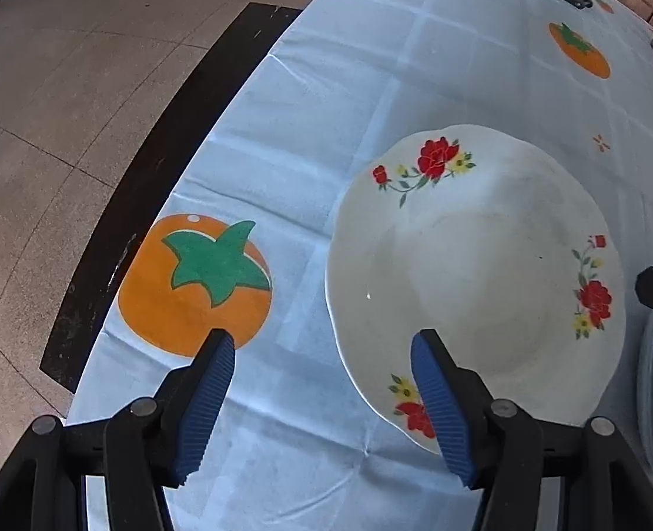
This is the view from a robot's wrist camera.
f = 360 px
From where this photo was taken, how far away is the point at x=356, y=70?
Depth: 23.7 centimetres.
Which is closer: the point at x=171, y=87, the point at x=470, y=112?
The point at x=470, y=112 sits closer.
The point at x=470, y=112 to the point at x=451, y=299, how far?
My estimate is 14.1 centimetres.
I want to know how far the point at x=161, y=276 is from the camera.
Somewhere near 18.4 centimetres.
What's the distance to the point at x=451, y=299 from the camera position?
The point at x=451, y=299 sits about 18.4 centimetres away.
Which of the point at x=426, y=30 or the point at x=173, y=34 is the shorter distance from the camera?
The point at x=426, y=30 is closer.
